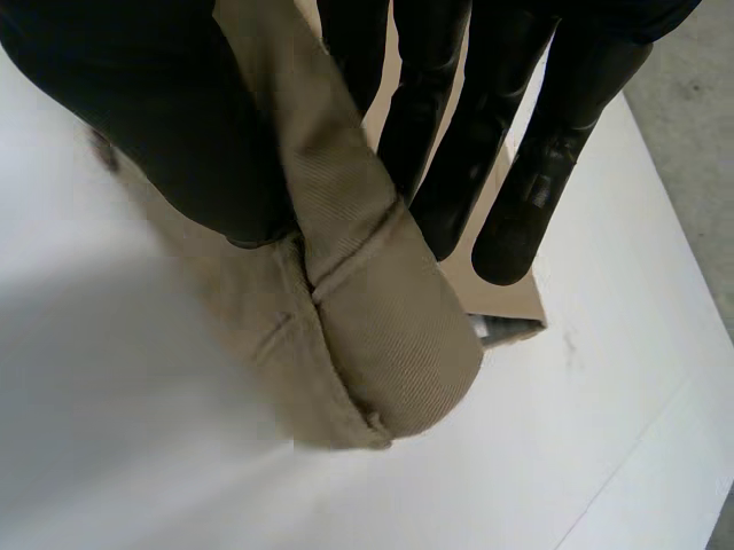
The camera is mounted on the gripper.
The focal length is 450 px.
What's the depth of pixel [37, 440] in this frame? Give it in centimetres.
Its depth is about 17.2 centimetres.
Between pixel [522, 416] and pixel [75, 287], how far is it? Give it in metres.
roughly 0.292 metres
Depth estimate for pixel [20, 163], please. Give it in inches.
Looks like 7.6 inches.
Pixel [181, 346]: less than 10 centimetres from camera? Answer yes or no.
no
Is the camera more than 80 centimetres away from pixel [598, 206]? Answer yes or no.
no
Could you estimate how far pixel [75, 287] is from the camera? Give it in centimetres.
It's about 19.2 centimetres away.
